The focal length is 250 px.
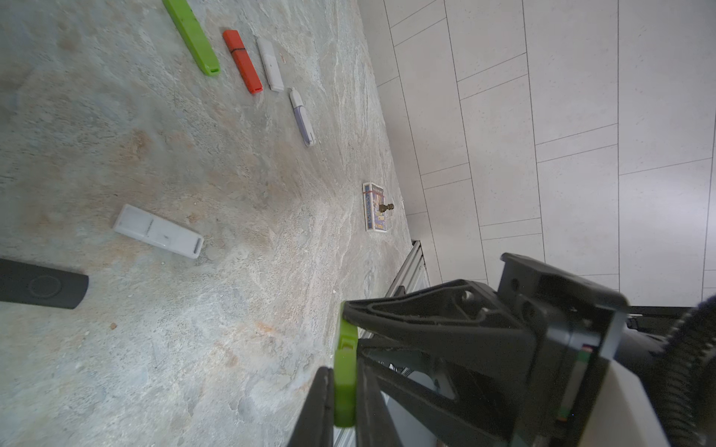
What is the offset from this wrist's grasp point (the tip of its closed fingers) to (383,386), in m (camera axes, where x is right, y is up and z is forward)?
(0.019, -0.023, 0.035)

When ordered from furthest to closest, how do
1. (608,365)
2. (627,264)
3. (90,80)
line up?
(627,264) → (90,80) → (608,365)

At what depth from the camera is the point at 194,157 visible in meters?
0.212

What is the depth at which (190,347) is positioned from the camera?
194mm

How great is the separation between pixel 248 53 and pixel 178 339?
27.5cm

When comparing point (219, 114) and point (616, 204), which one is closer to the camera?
point (219, 114)

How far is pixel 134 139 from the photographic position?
0.177m

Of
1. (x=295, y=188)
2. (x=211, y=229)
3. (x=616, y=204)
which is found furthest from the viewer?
(x=616, y=204)

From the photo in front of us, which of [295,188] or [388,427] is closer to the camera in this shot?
[388,427]

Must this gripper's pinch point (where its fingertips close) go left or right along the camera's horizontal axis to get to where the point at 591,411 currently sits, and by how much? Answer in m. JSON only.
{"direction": "right", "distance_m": 0.094}

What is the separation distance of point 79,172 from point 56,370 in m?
0.107

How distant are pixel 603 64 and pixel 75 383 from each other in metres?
0.817

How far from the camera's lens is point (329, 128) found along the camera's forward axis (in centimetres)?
39.7

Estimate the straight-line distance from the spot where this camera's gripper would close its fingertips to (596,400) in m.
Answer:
0.096

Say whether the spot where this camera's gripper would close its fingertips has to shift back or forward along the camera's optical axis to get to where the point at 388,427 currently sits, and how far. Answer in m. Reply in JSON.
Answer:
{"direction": "back", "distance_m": 0.032}

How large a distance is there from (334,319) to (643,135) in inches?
26.81

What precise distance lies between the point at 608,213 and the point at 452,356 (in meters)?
0.701

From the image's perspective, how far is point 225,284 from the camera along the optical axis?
22.4 centimetres

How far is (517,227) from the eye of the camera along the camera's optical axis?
2.110 feet

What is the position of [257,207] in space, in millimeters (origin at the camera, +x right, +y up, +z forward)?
(-95, 26, 261)

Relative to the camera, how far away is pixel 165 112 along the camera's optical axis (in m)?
0.196

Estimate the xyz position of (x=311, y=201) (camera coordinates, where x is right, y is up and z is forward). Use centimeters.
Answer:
(-4.9, 4.2, 34.0)

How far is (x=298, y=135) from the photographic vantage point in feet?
1.079

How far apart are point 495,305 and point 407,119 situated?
61.1cm

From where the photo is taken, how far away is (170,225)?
18.6 centimetres

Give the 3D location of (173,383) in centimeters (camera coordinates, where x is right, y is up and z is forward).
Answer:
(-12.7, -10.2, 18.2)

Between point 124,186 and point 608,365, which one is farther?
point 124,186
